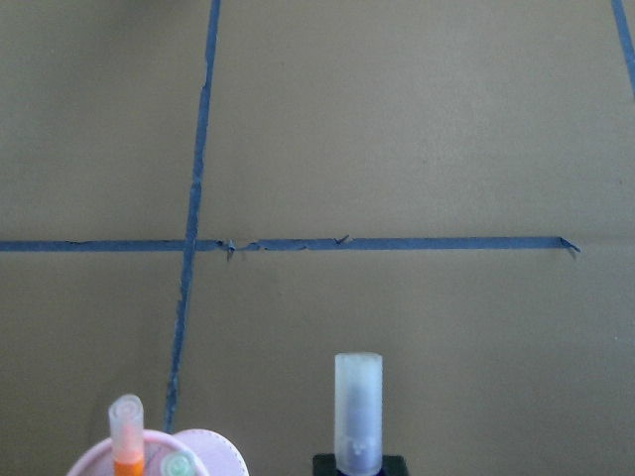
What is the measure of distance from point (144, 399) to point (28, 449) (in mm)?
94

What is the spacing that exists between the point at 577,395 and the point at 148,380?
0.320 m

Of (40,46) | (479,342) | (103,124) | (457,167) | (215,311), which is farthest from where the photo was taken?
(40,46)

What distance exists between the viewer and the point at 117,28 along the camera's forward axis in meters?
0.483

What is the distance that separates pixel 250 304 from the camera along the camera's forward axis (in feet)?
1.216

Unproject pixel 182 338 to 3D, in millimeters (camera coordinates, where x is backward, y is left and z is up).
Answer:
(-366, 109, -81)

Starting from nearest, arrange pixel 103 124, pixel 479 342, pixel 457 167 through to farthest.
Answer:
1. pixel 479 342
2. pixel 457 167
3. pixel 103 124

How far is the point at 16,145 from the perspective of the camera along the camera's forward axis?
1.452 feet

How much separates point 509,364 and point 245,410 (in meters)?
0.199

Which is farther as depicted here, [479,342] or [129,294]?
[129,294]

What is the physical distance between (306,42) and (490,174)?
0.222 meters

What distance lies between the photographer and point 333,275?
374 millimetres

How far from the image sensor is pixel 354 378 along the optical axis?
0.146m

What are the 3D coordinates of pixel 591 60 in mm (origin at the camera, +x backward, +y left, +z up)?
(-426, -254, 164)

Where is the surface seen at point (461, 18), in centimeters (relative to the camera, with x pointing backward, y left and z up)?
(-45.3, -14.2, 21.6)

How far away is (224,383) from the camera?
0.351m

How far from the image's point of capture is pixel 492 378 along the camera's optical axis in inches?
13.32

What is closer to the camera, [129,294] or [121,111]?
[129,294]

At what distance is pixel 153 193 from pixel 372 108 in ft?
0.705

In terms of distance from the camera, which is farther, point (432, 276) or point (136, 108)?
point (136, 108)

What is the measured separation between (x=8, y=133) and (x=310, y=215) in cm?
31.3

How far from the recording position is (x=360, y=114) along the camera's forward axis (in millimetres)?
425

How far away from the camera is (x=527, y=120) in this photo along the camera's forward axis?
1.343 ft
